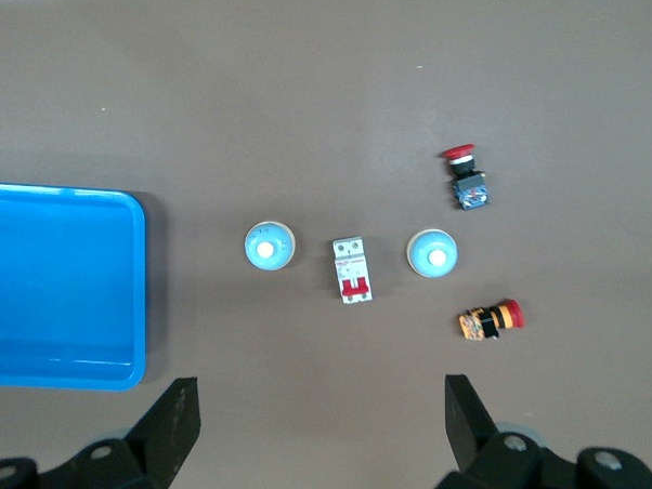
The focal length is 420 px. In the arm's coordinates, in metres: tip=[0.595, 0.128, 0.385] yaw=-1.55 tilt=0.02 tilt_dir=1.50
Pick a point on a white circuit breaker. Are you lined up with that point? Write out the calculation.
White circuit breaker: at (350, 256)
Going straight down, the gripper lands at: (343, 247)
Gap right in the image ≈ 0.008 m
Gap up in the image ≈ -0.010 m
Image right, in the arm's axes = (cos(yaw), sin(yaw)) = (cos(-1.55), sin(-1.55)) = (0.021, -1.000)
Image up, in the arm's axes = (-sin(yaw), cos(yaw)) = (1.000, 0.021)
Move = gap right · image right + gap up · image up = 0.008 · (0.021, -1.000) + (-0.010) · (1.000, 0.021) = (-0.010, -0.008) m
Goal = tip + move = (0.595, 0.128) + (-0.010, -0.008) = (0.585, 0.120) m
Distance to move = √((-0.010)² + (-0.008)²) = 0.013 m
Lined up (within 0.02 m)? 0.013 < 0.02, so yes
